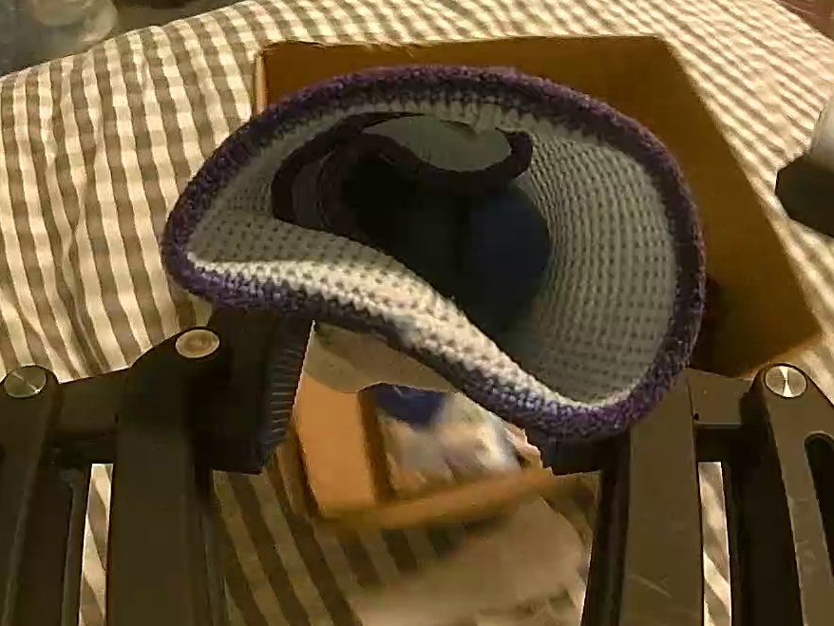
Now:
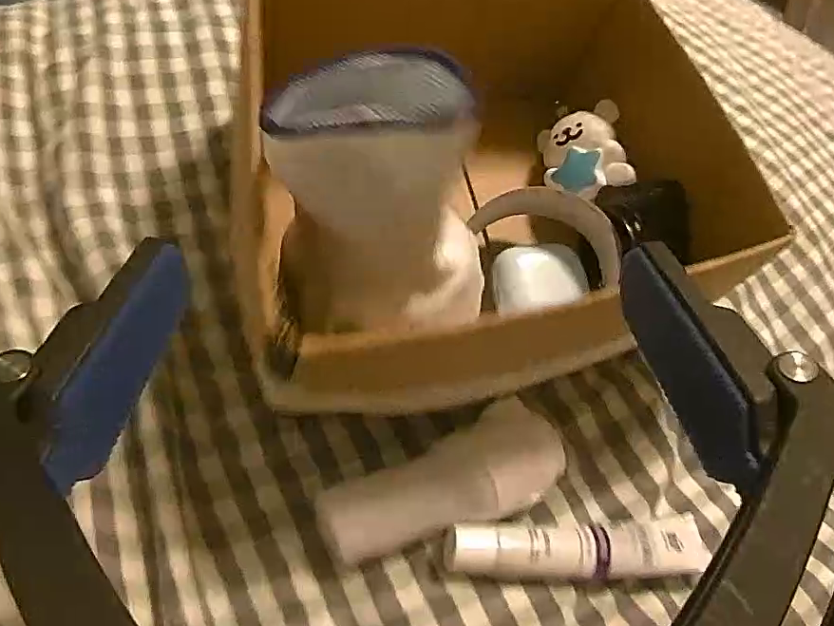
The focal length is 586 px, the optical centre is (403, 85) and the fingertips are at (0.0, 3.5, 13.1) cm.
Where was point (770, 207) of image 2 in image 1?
[805, 306]
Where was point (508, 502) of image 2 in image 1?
[527, 594]
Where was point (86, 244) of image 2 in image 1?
[111, 356]
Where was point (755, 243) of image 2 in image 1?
[789, 346]
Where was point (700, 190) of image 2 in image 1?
[730, 271]
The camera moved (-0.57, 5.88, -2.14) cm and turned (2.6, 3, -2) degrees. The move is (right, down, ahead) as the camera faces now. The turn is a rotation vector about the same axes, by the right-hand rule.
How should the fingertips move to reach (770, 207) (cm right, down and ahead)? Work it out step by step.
Same point in image 1: (805, 306)
Lens distortion: too large to triangulate
Estimated depth ≈ 22.4 cm
Right of the camera ≈ 16.7 cm
Down from the camera ≈ 5.6 cm
From the fingertips = (right, down, depth) - fingertips = (16.7, 5.6, 22.4) - (0.0, 3.5, 13.1) = (16.7, 2.1, 9.3) cm
If I closed now, would that point be between the fingertips? no
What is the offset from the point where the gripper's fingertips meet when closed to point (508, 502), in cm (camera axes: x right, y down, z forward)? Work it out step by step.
Same point in image 1: (527, 594)
Lens distortion: too large to triangulate
Estimated depth ≈ 18.2 cm
Right of the camera ≈ 4.1 cm
Down from the camera ≈ 16.1 cm
From the fingertips = (right, down, depth) - fingertips = (4.1, 16.1, 18.2) - (0.0, 3.5, 13.1) = (4.1, 12.6, 5.1) cm
If I closed now, would that point be between the fingertips? no
